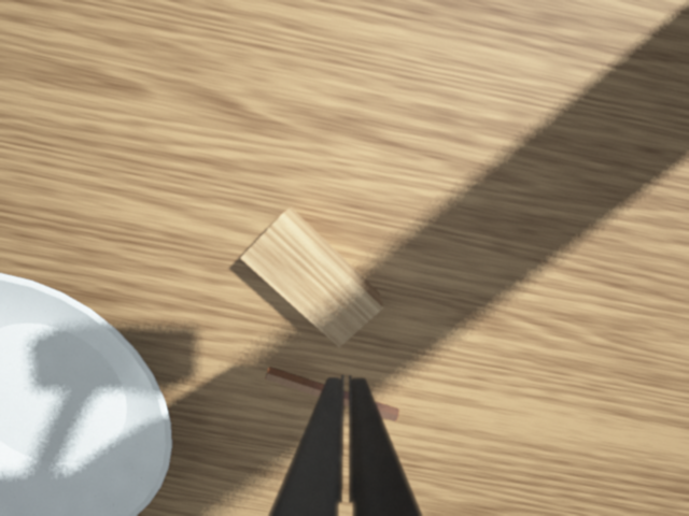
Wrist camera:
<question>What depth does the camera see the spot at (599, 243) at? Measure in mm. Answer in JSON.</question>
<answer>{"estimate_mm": 173}</answer>
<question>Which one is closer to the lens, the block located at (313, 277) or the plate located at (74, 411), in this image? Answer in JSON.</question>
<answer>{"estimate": "block"}</answer>
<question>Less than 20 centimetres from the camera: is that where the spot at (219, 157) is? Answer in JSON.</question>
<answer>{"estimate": true}</answer>
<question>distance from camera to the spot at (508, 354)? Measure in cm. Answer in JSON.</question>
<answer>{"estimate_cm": 18.9}</answer>
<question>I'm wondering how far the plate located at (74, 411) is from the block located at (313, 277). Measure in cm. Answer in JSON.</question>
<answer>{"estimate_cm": 15.8}</answer>
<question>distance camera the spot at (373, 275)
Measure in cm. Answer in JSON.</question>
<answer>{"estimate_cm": 17.9}</answer>
